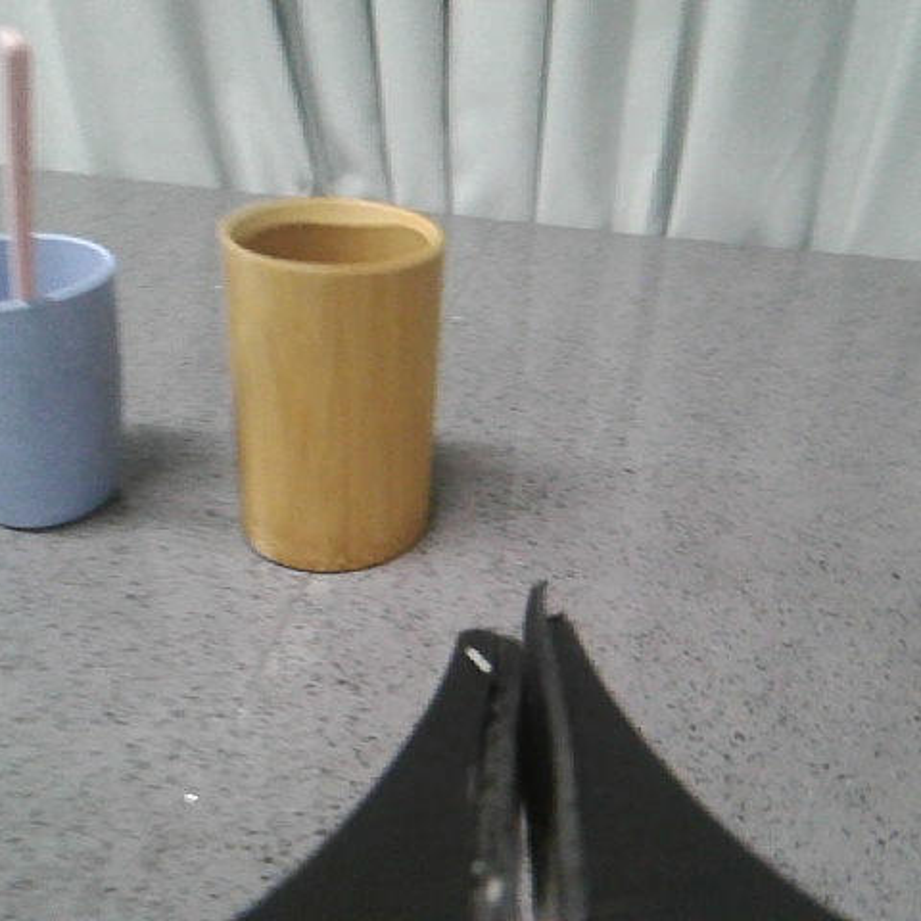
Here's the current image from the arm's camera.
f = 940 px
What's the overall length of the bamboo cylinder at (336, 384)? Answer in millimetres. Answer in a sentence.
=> At its longest, the bamboo cylinder at (336, 384) measures roughly 150 mm.
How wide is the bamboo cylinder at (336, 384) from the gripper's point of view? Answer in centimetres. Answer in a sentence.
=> Width-wise, the bamboo cylinder at (336, 384) comes in at 7.6 cm.
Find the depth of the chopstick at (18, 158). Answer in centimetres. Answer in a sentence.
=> From where the picture was taken, the chopstick at (18, 158) is about 28.9 cm away.
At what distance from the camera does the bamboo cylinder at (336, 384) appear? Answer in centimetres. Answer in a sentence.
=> The range from the camera to the bamboo cylinder at (336, 384) is 33.7 cm.
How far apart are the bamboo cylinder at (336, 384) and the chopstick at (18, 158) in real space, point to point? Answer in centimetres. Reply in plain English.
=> Straight-line distance, the bamboo cylinder at (336, 384) to the chopstick at (18, 158): 12.0 cm.
